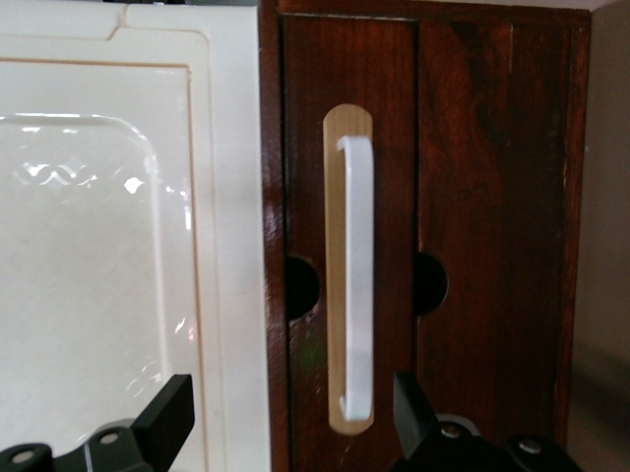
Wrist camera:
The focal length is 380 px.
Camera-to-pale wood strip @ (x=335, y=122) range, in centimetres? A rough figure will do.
22 centimeters

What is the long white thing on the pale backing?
A bar handle

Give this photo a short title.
Wooden drawers beside a glossy white panel

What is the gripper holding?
The gripper isn't holding anything.

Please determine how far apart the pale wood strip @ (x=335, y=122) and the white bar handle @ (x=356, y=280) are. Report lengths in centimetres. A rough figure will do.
9 centimeters

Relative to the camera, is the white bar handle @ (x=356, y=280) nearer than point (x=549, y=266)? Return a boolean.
true

